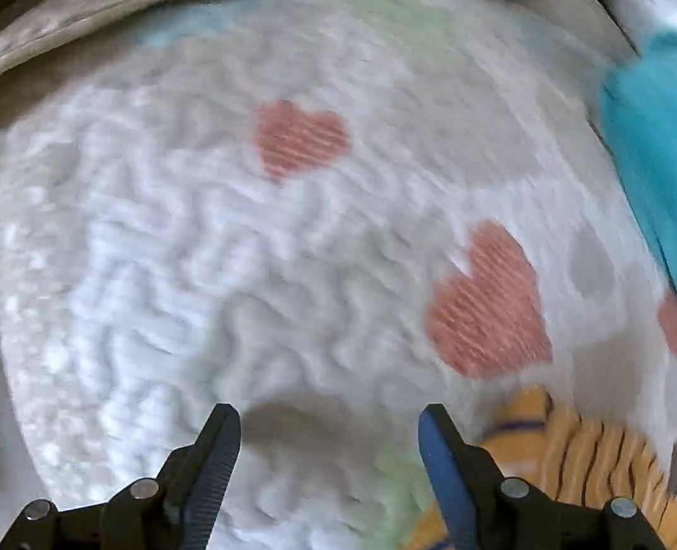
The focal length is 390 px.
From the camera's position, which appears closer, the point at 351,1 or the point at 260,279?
the point at 260,279

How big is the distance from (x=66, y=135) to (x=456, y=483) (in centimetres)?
18.6

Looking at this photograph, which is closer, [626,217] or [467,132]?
[467,132]

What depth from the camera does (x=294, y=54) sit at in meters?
0.177

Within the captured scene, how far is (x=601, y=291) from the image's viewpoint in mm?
250

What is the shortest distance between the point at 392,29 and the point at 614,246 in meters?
0.249

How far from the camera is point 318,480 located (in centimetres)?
13.2

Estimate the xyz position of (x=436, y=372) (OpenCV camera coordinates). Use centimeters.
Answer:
(4.3, 4.3, 16.4)

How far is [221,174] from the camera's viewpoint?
14.8cm

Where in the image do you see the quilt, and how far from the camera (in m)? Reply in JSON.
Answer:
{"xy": [219, 263], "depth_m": 0.139}

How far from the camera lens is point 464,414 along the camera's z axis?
0.542 ft

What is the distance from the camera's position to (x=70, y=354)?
112 mm

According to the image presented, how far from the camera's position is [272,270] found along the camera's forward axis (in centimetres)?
14.6

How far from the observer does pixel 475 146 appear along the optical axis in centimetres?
21.4

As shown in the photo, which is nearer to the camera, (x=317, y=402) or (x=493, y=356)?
(x=317, y=402)

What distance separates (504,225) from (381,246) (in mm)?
90

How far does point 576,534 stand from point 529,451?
10.7cm

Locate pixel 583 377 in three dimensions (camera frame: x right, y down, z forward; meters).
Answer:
(0.166, 0.065, 0.218)
